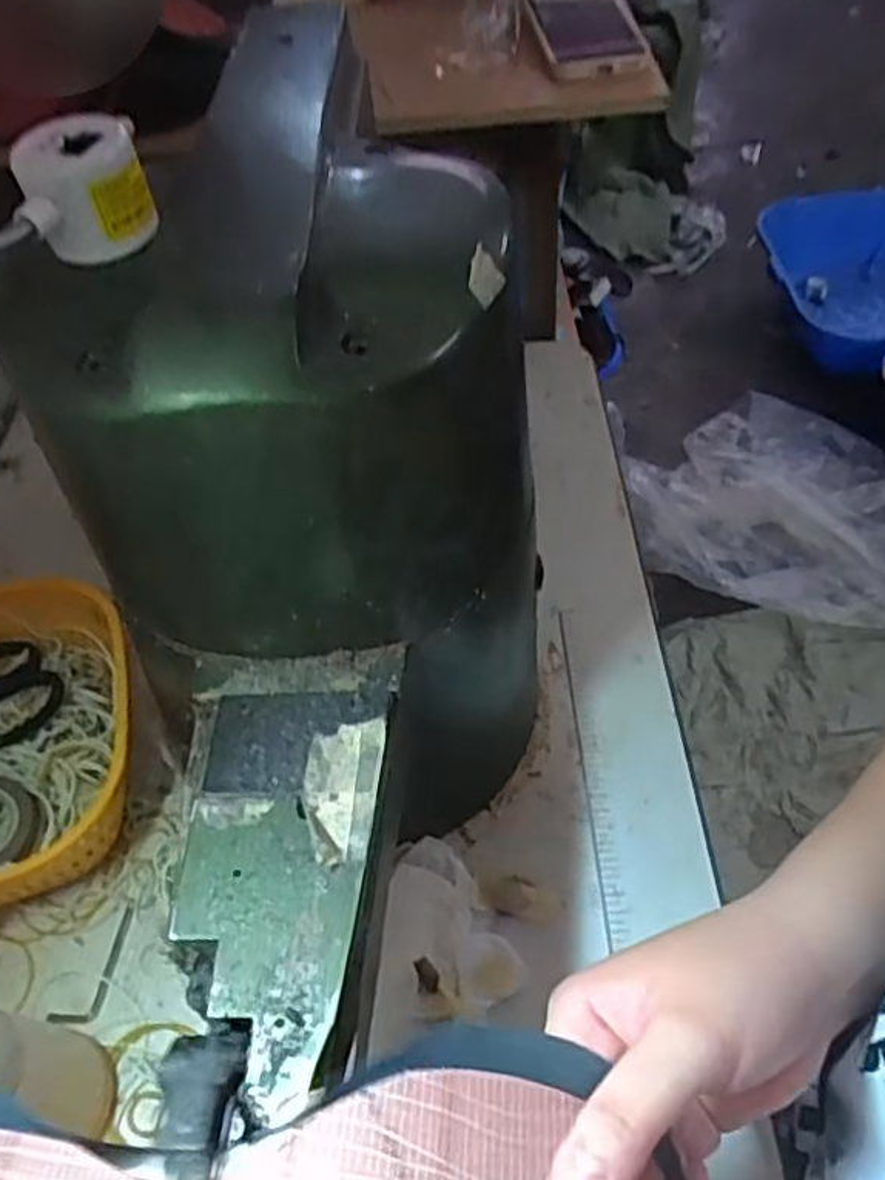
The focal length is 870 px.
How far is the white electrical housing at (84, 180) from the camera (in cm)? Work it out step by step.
Opposite edges: (64, 116), (107, 264)
True size ≈ 5.2 cm
Apparent size = √((107 - 64)² + (264 - 116)²) = 154 px
Distance from the camera = focal length · true size / apparent size = 870 · 5.2 / 154 = 29.4 cm
